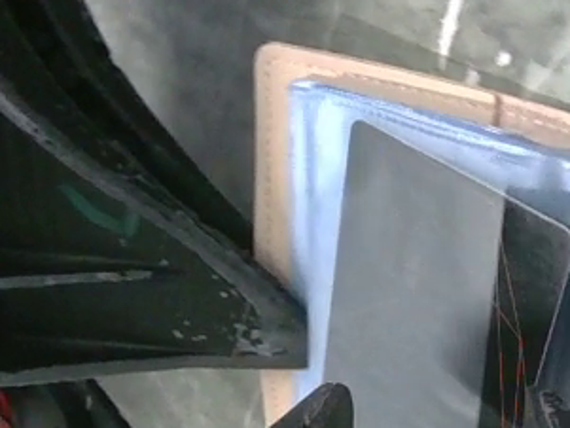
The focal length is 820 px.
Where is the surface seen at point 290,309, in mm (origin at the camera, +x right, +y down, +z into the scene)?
(2, 22, 192)

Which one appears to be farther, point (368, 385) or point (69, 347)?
point (69, 347)

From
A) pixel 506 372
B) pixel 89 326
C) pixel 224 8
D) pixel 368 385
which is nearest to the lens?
pixel 506 372

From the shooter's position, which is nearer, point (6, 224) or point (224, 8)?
point (6, 224)

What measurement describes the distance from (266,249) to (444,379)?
6.0 centimetres

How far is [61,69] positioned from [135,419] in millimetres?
172

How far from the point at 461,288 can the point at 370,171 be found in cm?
3.1

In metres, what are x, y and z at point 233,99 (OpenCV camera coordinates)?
(-0.012, -0.029, 0.227)

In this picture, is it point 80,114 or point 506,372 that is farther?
point 80,114

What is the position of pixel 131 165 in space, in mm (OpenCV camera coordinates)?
(-31, -10, 186)

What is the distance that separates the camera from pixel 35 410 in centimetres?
38.5

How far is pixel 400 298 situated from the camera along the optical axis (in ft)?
0.539

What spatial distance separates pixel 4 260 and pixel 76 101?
3.7cm

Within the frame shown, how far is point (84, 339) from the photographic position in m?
0.199

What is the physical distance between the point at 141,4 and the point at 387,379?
140 mm

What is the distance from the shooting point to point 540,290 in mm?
136

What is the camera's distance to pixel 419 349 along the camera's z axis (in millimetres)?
162

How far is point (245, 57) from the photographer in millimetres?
219

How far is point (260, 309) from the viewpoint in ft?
0.627

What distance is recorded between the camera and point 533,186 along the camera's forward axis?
137 millimetres

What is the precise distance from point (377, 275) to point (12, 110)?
75mm

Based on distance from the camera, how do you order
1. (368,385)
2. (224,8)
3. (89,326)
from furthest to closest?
(224,8)
(89,326)
(368,385)

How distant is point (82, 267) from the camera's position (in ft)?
0.632
